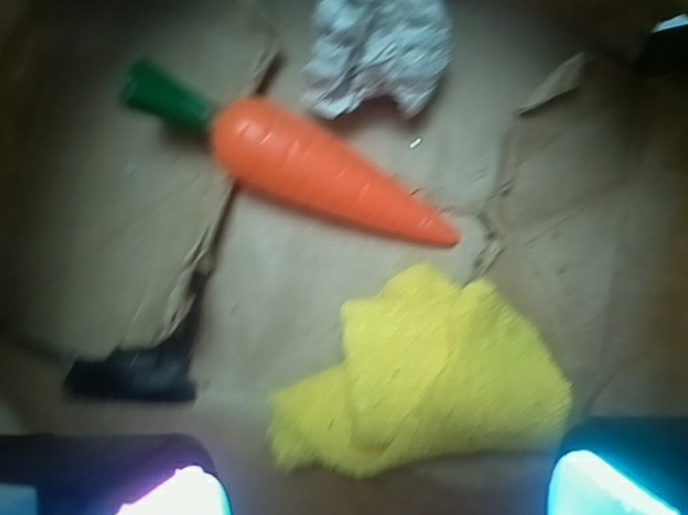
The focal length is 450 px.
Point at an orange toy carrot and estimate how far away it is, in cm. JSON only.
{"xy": [326, 170], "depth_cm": 16.3}
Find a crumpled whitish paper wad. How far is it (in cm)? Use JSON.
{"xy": [376, 43], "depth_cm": 14.8}
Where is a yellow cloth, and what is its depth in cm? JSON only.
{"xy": [426, 377], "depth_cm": 13.9}
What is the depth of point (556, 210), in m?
0.18
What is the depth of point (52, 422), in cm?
17.7
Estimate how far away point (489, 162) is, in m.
0.18
